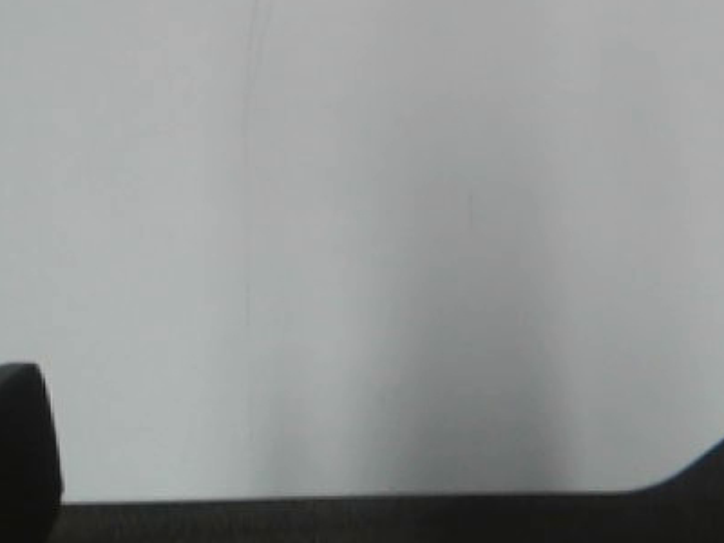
Work out how far the spot at (109, 384) is from the camera's viewpoint. A rough figure will do.

30cm

Report the depth value at the spot at (556, 277). A rough figure will do.

31cm

Find the depth of the spot at (134, 520). A rough figure will do.

29cm

In this photo, does the spot at (102, 22) lie less than 76cm from the point the shot was taken from? Reply YES or NO.

YES

how far away is the spot at (703, 337) from the camera in this shot
A rough figure will do.

30cm

What distance separates the spot at (576, 272) from the camera? A rough figure will do.

31cm

depth of the spot at (297, 529)
A rough figure will do.

29cm

